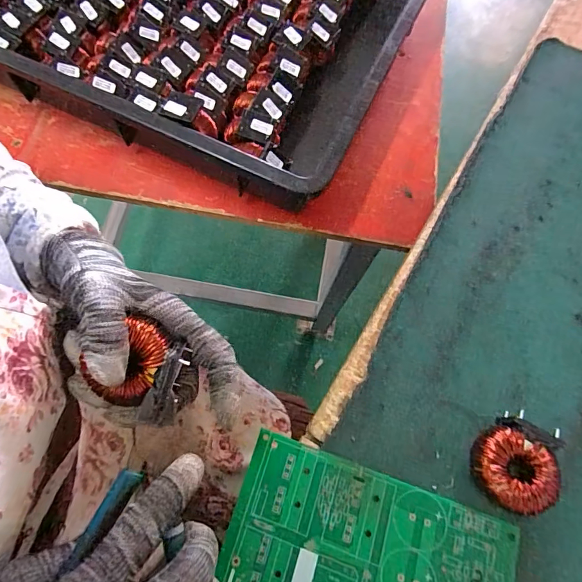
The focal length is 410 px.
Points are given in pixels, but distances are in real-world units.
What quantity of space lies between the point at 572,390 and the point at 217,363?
27.3 centimetres

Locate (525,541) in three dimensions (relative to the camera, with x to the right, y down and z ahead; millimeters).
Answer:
(155, 166, 303)

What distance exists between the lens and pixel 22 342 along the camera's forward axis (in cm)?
21.3

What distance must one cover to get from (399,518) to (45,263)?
0.304 meters

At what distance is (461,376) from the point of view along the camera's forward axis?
13.19 inches

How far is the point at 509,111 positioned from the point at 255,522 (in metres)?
0.434

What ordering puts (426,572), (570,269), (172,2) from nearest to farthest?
(426,572) < (570,269) < (172,2)

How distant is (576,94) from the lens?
0.426m

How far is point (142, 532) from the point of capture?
0.197 metres

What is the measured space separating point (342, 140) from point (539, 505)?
0.987ft

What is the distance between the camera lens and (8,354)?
0.203 meters

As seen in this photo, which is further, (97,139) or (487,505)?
(97,139)

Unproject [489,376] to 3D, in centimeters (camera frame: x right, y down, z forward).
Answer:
(15.1, 6.4, 33.7)

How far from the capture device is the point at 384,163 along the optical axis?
43.9 cm

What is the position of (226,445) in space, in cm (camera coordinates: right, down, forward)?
(-6.6, 14.8, 40.4)

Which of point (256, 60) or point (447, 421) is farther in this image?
point (256, 60)

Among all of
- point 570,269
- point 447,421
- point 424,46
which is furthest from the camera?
point 424,46

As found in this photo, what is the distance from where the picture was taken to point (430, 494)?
306 mm

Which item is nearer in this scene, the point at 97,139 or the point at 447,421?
the point at 447,421

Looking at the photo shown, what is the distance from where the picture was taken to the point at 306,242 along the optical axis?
3.609 ft

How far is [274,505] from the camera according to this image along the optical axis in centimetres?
29.5

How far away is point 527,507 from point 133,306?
28.2 cm

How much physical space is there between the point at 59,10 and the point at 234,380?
0.444 metres
